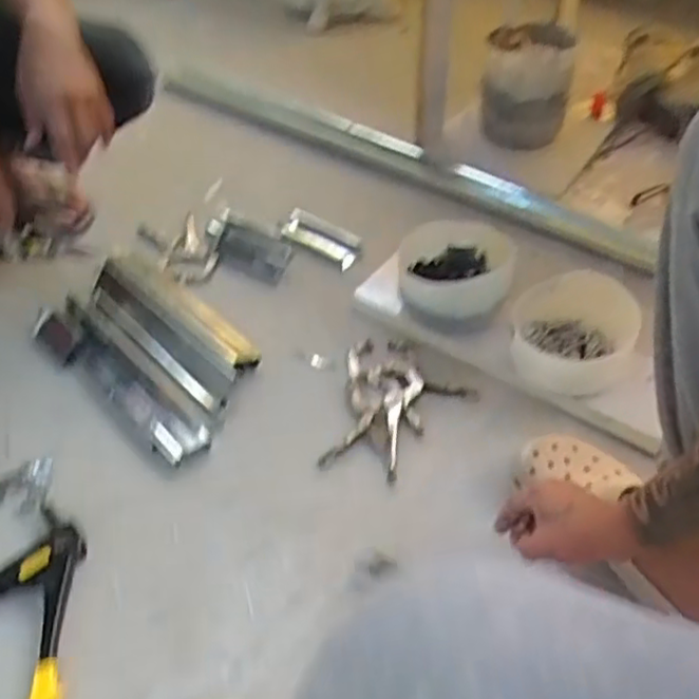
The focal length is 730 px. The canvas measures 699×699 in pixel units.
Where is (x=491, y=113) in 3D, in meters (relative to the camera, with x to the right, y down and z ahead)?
(0.214, -0.356, 1.103)

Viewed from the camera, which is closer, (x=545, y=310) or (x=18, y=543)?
(x=18, y=543)

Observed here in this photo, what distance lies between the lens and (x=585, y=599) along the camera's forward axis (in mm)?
254

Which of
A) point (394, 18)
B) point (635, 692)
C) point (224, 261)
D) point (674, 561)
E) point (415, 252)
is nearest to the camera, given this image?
point (635, 692)

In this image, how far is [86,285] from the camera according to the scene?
1042 millimetres

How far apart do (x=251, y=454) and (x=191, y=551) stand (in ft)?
0.435

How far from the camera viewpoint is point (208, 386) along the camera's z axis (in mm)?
922

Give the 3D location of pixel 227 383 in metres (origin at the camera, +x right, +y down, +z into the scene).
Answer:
(-0.154, 0.043, 0.925)

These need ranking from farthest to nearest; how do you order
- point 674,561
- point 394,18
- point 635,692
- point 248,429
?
point 394,18, point 248,429, point 674,561, point 635,692

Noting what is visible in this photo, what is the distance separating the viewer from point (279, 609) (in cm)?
72.7

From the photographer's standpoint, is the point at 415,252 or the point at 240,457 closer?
the point at 240,457

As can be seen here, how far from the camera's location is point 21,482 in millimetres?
849

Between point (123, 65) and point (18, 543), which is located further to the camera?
point (123, 65)

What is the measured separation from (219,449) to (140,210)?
433mm

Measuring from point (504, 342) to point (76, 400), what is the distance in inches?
21.63

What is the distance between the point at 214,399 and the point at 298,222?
1.204ft

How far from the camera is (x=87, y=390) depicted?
0.938 m

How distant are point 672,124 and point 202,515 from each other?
38.15 inches

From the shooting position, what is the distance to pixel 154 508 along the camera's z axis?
2.690 feet

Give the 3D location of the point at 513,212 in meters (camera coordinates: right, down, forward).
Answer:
(0.252, -0.210, 1.122)

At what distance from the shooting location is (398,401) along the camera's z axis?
34.98 inches

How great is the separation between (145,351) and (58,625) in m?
0.378

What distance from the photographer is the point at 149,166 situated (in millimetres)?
1038
